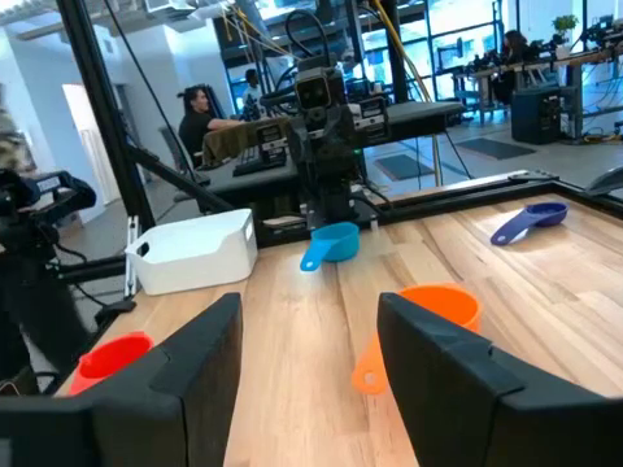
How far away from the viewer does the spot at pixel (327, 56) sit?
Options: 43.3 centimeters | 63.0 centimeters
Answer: 63.0 centimeters
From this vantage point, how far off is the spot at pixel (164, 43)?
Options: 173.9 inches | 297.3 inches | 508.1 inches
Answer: 173.9 inches
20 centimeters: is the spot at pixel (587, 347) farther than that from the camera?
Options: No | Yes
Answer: Yes
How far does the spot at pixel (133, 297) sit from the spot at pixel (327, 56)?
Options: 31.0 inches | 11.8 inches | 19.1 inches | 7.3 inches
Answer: 19.1 inches
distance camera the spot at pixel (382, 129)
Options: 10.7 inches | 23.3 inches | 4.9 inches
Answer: 23.3 inches
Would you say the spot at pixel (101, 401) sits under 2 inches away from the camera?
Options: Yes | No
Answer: Yes
